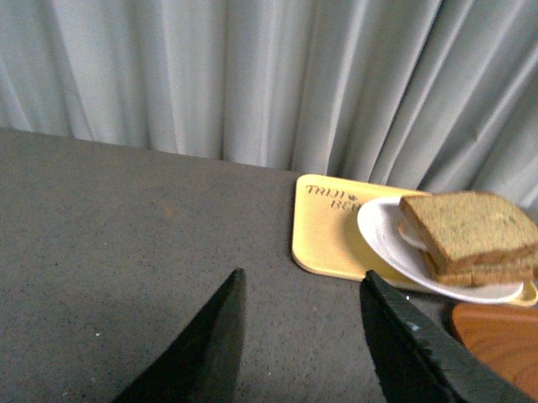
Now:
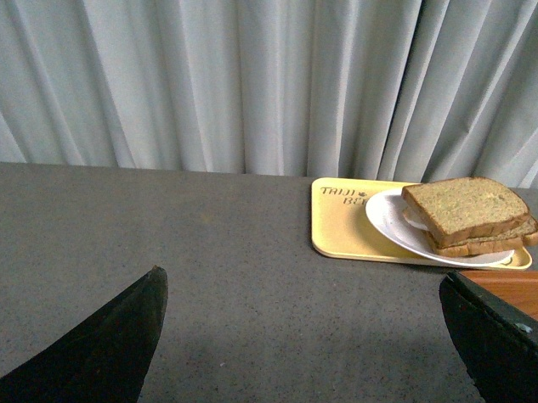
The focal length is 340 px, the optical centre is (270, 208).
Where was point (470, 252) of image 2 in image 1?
[473, 282]
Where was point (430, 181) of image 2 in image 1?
[429, 190]
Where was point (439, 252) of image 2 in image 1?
[439, 279]
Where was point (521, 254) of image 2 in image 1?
[527, 288]
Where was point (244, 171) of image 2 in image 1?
[221, 157]
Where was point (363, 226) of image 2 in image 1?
[351, 237]
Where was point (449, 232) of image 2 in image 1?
[453, 257]
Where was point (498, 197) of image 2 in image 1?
[509, 219]
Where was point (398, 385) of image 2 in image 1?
out of view
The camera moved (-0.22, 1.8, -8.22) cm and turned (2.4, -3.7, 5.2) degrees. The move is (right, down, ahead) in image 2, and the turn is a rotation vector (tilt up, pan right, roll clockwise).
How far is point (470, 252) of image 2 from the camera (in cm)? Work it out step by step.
In image 1: (473, 282)
Lens distortion: small
Without the rotation = (473, 282) rotated by (-2.4, 3.7, -5.2) degrees = (513, 280)
Parallax in x = 513 − 470 = 43 px
Pixels from centre = 513 − 270 = 243 px
Depth = (focal length × move right − pixels from centre × move ahead) / parallax = (340 × (-0.22) − 243 × (-8.22)) / 43 = (-74.8 − (-1997.46)) / 43 = 1922.66 / 43 = 44.7 cm
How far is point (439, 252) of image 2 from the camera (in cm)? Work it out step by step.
In image 1: (439, 279)
Lens distortion: small
Without the rotation = (439, 279) rotated by (-2.4, 3.7, -5.2) degrees = (476, 279)
Parallax in x = 476 − 439 = 37 px
Pixels from centre = 476 − 270 = 206 px
Depth = (focal length × move right − pixels from centre × move ahead) / parallax = (340 × (-0.22) − 206 × (-8.22)) / 37 = (-74.8 − (-1693.32)) / 37 = 1618.52 / 37 = 43.7 cm
